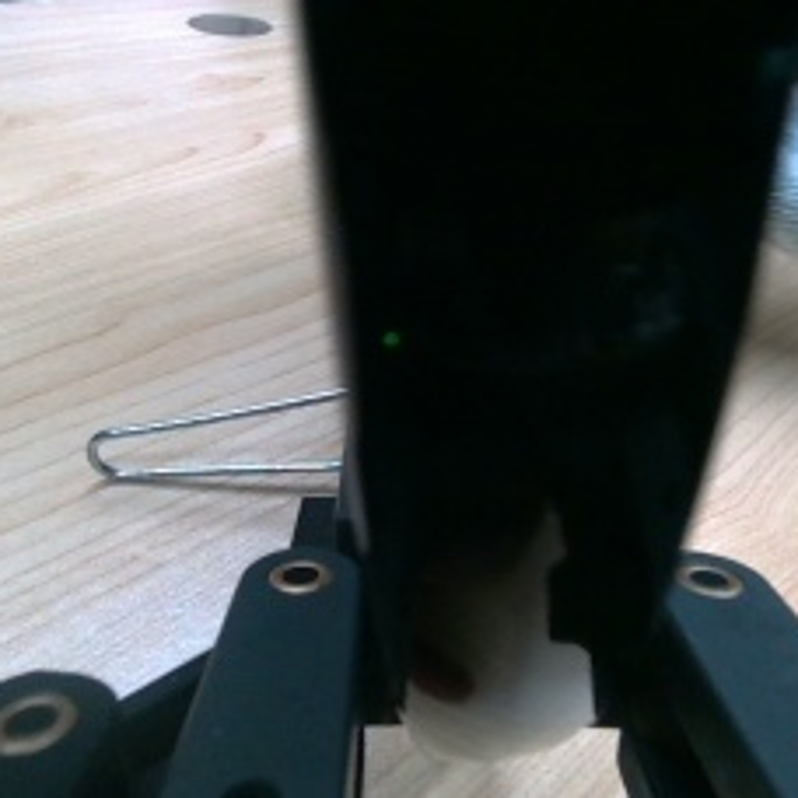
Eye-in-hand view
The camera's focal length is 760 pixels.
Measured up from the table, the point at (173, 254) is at 0.0 cm.
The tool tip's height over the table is 4.7 cm.
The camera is 12.3 cm above the table.
